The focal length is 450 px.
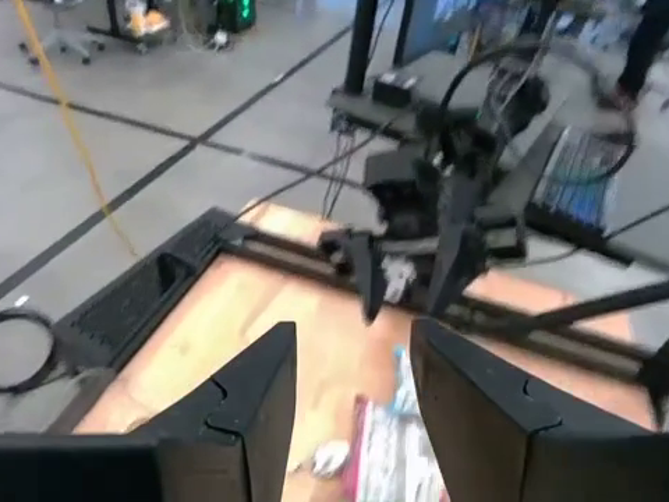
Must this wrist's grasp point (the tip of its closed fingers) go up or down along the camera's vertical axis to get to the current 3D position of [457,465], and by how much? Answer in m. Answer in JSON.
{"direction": "down", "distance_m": 0.018}

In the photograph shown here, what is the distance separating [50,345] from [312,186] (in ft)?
4.894

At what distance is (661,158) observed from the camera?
115.0 centimetres

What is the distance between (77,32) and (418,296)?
13.545 feet

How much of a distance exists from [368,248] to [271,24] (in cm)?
507.5

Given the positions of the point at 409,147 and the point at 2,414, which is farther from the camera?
the point at 2,414

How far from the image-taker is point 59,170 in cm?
234.5

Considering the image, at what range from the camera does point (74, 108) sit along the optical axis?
290.5 cm

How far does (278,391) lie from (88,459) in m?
0.045

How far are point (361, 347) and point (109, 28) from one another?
4.189 metres

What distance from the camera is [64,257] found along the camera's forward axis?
6.115 feet

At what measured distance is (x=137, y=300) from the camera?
104.0 cm

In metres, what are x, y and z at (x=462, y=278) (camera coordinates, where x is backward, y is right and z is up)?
(-0.371, 0.102, -0.022)

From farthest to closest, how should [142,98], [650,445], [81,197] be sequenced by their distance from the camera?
[142,98] > [81,197] > [650,445]

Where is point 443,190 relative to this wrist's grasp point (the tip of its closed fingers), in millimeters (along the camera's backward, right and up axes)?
(-294, 92, 73)

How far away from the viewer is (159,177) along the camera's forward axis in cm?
243.3

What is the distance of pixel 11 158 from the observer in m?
2.377

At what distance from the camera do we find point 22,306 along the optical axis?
164.2cm

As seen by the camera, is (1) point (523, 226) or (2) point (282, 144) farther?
(2) point (282, 144)

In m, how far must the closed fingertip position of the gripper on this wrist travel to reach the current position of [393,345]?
0.606

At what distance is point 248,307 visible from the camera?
0.718m

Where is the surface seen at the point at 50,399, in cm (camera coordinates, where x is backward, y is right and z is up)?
(-137.9, -90.9, -47.6)

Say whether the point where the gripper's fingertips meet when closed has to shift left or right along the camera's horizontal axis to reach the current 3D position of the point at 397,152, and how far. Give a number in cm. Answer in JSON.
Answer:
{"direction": "right", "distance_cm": 4.9}

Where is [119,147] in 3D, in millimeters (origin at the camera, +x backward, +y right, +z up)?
(-2620, -1287, 619)

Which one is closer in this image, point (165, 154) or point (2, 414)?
point (2, 414)

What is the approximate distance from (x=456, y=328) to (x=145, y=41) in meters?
4.044

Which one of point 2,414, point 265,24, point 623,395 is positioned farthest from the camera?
point 265,24
